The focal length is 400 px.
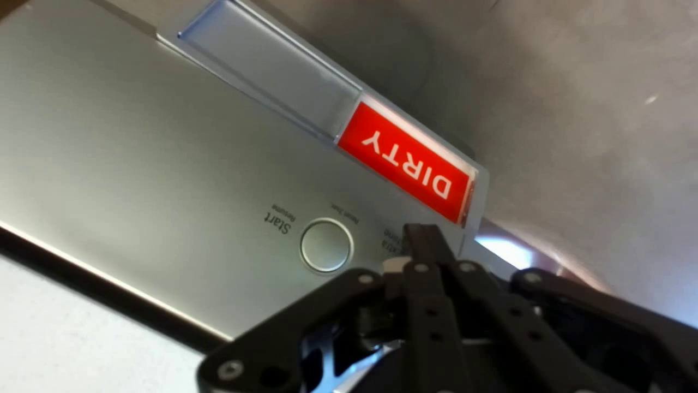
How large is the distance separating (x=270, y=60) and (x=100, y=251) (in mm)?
111

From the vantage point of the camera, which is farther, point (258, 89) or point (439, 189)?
point (439, 189)

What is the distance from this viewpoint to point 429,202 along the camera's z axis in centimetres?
20.6

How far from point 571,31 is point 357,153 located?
2.279ft

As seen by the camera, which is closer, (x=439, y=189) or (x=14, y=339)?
(x=14, y=339)

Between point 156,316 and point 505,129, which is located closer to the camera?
point 156,316

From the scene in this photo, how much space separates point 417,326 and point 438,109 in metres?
0.836

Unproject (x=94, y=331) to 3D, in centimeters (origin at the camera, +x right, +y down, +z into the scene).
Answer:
(-8.3, 4.3, 12.9)

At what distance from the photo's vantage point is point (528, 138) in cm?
87.9

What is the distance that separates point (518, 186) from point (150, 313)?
966mm

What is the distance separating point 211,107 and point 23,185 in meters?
0.070

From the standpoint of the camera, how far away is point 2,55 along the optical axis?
0.145 m

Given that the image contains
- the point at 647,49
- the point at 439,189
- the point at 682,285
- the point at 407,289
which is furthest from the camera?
the point at 682,285

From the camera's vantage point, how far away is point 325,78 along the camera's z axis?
0.205 meters

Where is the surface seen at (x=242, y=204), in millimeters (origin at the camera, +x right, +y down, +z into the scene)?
(-43, 2, 158)

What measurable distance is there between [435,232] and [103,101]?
13.6 cm

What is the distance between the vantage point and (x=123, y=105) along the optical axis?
0.505ft

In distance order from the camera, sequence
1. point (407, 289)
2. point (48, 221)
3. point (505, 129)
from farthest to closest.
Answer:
point (505, 129) > point (48, 221) > point (407, 289)

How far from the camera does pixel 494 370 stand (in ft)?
0.286

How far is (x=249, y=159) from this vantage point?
0.165m

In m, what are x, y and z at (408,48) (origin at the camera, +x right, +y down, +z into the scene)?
(0.114, -0.299, 0.793)

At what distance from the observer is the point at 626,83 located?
74.2cm

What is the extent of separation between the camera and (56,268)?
5.24 inches
